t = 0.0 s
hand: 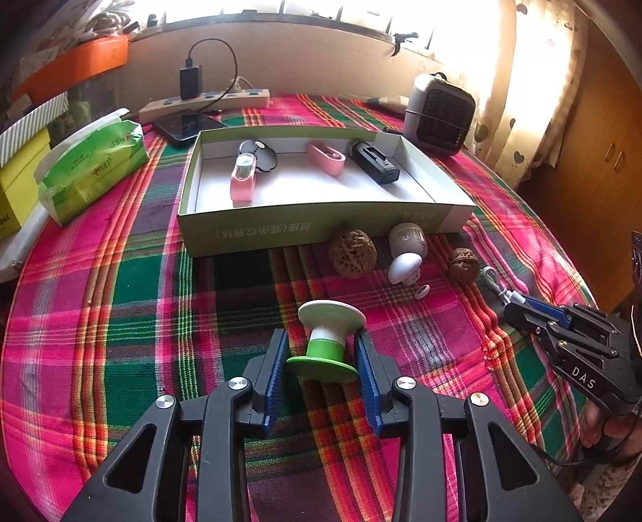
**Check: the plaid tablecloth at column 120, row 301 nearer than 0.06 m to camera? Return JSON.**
{"result": false}

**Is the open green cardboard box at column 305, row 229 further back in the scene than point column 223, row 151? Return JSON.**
{"result": false}

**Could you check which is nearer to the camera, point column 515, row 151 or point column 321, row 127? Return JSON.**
{"result": "point column 321, row 127"}

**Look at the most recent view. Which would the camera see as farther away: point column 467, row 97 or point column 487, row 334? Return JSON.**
{"result": "point column 467, row 97"}

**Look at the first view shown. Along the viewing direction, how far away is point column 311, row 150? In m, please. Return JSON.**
{"result_m": 0.240}

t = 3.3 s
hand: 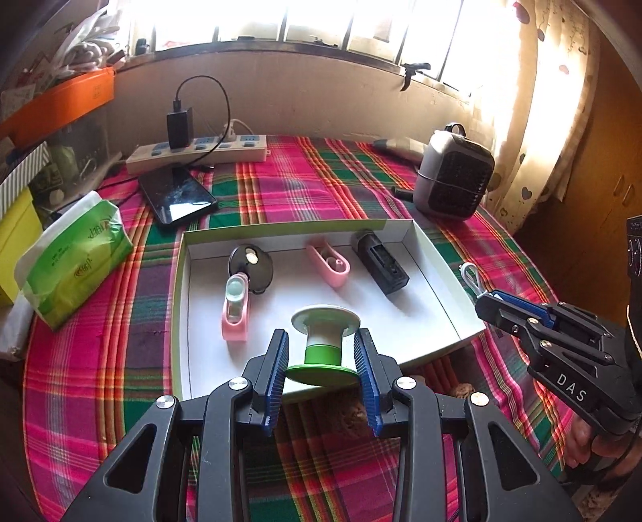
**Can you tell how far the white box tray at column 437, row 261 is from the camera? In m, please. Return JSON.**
{"result_m": 0.235}

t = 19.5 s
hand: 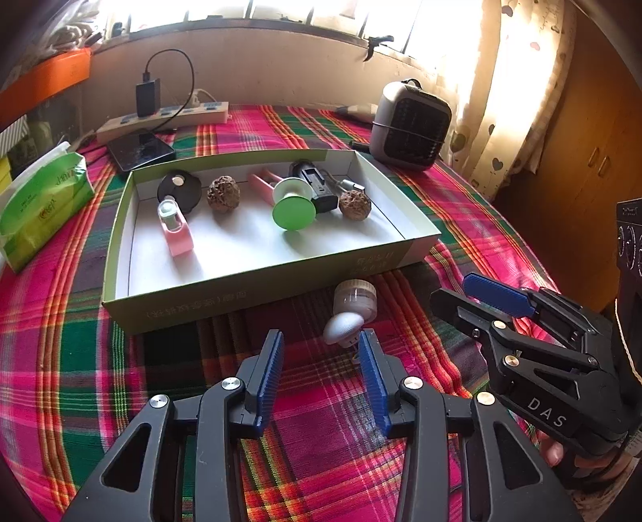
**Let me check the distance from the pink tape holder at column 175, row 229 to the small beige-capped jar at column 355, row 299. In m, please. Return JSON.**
{"result_m": 0.131}

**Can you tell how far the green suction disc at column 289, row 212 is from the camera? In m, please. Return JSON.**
{"result_m": 0.185}

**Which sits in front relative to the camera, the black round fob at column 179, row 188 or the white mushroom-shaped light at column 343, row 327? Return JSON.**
{"result": "white mushroom-shaped light"}

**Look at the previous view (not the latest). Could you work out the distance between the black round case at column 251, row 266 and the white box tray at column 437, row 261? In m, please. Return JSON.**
{"result_m": 0.181}

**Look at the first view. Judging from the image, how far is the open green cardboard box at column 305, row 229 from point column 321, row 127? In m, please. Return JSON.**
{"result_m": 0.157}

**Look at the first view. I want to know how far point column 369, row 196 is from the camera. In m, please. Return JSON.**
{"result_m": 0.224}

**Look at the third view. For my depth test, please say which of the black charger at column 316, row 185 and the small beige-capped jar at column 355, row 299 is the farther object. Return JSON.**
{"result": "black charger"}

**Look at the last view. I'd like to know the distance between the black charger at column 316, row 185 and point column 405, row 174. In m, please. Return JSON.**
{"result_m": 0.189}

